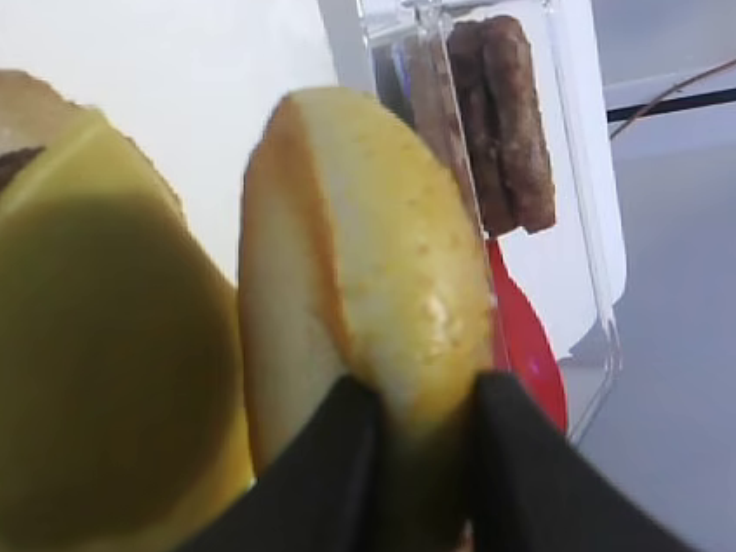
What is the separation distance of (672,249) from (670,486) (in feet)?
1.845

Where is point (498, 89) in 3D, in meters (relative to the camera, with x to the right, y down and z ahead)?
(0.048, -0.069, 0.312)

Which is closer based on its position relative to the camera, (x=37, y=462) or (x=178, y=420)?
(x=37, y=462)

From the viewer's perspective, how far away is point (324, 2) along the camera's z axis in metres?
0.282

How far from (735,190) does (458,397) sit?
1590 mm

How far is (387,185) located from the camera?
4.41 inches

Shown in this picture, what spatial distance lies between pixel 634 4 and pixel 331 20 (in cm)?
110.7

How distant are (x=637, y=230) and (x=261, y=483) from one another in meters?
1.672

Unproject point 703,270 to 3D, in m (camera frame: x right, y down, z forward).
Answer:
(0.654, -0.010, 1.630)

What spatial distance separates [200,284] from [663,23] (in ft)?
4.043

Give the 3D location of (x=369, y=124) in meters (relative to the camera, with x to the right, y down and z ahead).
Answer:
(0.000, -0.021, 0.119)

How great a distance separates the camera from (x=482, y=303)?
0.114 metres

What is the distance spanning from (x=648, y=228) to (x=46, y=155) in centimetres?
162.3

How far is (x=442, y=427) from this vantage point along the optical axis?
0.108 metres

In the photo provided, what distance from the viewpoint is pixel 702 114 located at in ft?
3.389

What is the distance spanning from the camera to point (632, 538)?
0.243ft

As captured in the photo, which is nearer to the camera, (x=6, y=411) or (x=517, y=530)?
(x=517, y=530)

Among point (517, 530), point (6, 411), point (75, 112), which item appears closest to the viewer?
point (517, 530)

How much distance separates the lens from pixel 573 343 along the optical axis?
0.421 metres

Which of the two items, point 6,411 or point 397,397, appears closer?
point 397,397

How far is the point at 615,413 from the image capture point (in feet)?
6.076

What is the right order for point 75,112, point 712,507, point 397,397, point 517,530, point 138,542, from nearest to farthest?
point 517,530 < point 397,397 < point 138,542 < point 75,112 < point 712,507

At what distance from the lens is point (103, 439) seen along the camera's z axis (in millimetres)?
155
